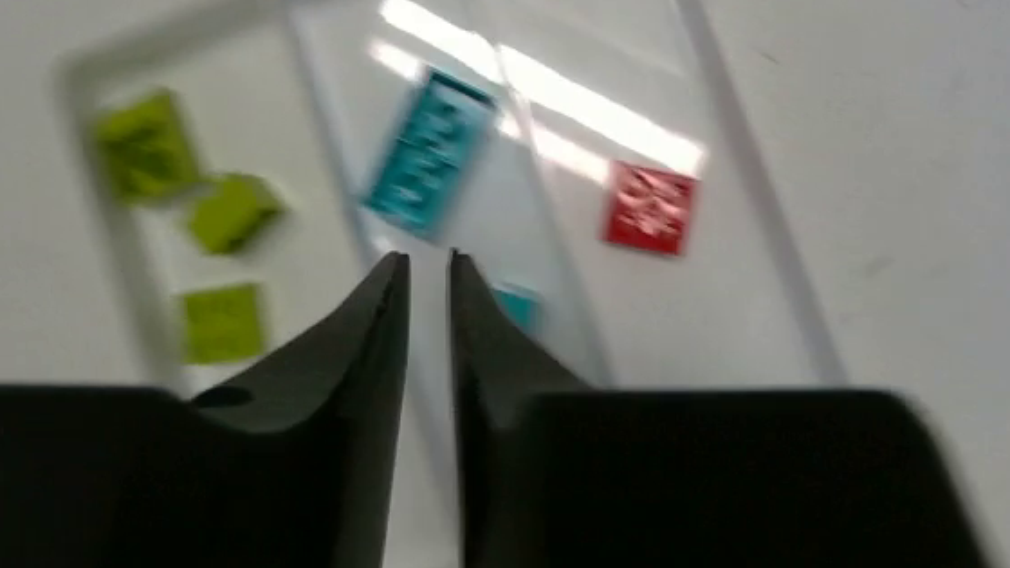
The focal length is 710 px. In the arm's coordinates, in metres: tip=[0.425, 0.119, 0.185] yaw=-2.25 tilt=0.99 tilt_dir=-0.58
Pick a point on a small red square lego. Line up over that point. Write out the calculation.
Small red square lego: at (651, 201)
Where the gripper would land: (500, 267)
Gap right in the image ~ 0.064 m
Gap up in the image ~ 0.027 m
Image right, in the arm's axes = (cos(yaw), sin(yaw)) = (cos(-2.25), sin(-2.25)) = (-0.628, -0.778)
Image up, in the arm's axes = (-sin(yaw), cos(yaw)) = (0.778, -0.628)
Move = gap right * image right + gap up * image up = 0.064 * (-0.628, -0.778) + 0.027 * (0.778, -0.628) = (-0.019, -0.067) m
Target = tip + move = (0.425, 0.119) + (-0.019, -0.067) = (0.406, 0.052) m
Length of the move = sqrt((-0.019)**2 + (-0.067)**2) = 0.070 m
Lined up already (within 0.02 m)? 0.070 >= 0.02, so no
